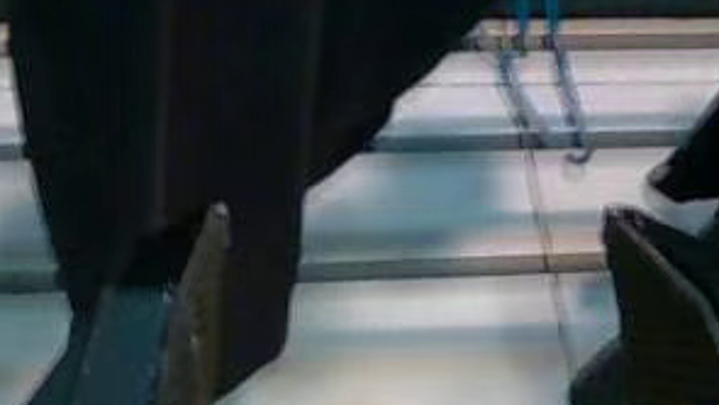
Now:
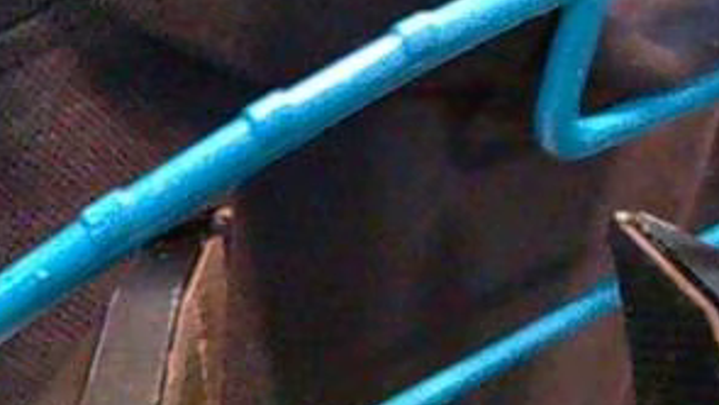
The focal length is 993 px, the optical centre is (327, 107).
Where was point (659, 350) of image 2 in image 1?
on the gripper
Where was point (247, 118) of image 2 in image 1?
out of view
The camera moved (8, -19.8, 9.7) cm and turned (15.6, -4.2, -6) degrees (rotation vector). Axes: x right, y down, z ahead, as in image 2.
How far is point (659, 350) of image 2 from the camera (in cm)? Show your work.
Match in image 1: it moves with the camera, so can't triangulate
Depth ≈ 9.5 cm
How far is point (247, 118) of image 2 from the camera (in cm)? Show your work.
Match in image 1: out of view, so can't triangulate
Depth ≈ 9.5 cm
